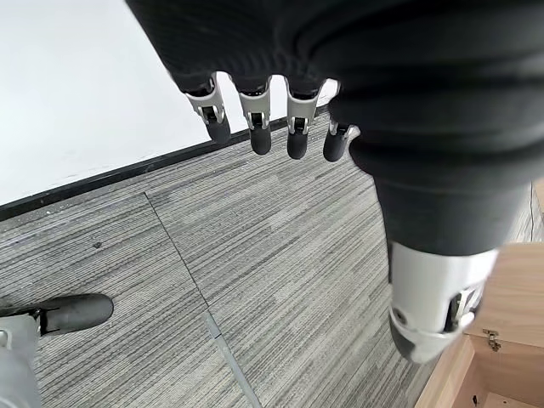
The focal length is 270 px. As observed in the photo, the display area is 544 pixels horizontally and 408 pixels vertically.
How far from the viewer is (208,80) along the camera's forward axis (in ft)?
0.379

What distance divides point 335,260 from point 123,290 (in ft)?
2.057

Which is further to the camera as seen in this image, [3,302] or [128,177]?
[128,177]

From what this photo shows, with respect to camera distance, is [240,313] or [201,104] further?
[240,313]

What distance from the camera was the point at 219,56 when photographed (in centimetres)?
7.2

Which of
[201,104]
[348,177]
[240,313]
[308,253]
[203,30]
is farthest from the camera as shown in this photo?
[348,177]

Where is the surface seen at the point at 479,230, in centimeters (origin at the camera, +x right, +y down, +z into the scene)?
(4.5, 0.3, 6.0)

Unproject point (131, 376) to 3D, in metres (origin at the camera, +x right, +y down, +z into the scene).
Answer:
(-0.298, 0.322, 0.544)

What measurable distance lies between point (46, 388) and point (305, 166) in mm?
817

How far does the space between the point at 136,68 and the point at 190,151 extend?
0.219 meters

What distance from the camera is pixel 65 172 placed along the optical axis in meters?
0.521

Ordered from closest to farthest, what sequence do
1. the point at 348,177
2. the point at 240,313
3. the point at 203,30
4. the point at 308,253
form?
1. the point at 203,30
2. the point at 240,313
3. the point at 308,253
4. the point at 348,177

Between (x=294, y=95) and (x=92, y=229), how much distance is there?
1.888 feet

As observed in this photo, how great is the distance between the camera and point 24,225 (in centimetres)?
49.9

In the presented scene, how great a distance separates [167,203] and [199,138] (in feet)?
0.599

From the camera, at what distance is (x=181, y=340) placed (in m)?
0.605

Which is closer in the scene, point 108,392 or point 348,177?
point 108,392

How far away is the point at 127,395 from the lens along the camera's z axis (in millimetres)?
535

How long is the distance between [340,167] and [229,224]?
50.7 centimetres

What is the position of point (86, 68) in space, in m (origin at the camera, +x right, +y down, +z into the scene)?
(-0.319, -0.251, 0.446)

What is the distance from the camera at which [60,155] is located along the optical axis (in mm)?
498

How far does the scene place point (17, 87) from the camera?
0.404 metres

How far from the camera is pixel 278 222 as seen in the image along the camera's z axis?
797mm
